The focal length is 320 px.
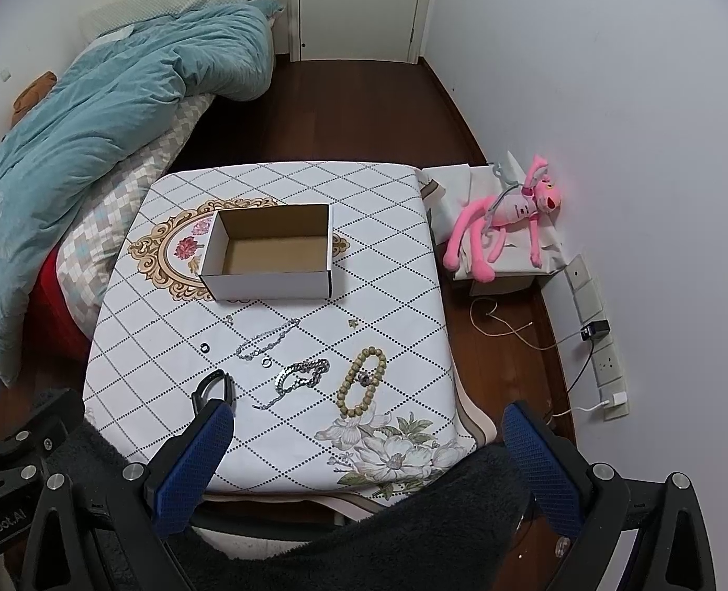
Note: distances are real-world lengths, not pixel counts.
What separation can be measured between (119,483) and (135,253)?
569mm

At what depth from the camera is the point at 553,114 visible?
0.724 meters

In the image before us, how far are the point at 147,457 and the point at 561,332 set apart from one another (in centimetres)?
100.9

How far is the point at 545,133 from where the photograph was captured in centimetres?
78.4

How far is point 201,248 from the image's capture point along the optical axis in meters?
0.492

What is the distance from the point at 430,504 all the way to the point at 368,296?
29.4 centimetres

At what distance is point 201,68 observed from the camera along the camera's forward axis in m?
0.679

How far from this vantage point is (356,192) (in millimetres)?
571

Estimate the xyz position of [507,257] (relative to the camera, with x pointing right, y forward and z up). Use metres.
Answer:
(0.398, 0.836, 0.110)

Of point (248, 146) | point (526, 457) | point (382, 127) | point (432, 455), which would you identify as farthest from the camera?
point (382, 127)

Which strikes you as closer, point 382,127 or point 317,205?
point 317,205

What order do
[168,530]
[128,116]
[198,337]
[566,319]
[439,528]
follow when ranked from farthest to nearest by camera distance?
[566,319]
[128,116]
[198,337]
[439,528]
[168,530]

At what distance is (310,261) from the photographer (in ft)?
1.598

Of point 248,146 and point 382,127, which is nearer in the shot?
point 248,146

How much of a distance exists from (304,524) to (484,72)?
1594mm

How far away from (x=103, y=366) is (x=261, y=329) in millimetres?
279

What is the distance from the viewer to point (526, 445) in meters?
0.087

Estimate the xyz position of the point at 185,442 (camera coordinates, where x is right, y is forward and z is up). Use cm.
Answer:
(-5.2, 7.6, -4.2)

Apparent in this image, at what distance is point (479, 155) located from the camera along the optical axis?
1281 mm

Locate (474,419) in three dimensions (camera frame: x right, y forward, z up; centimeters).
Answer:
(16.4, 43.3, -18.2)

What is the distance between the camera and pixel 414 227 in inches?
21.13

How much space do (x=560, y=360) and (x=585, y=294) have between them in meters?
0.224
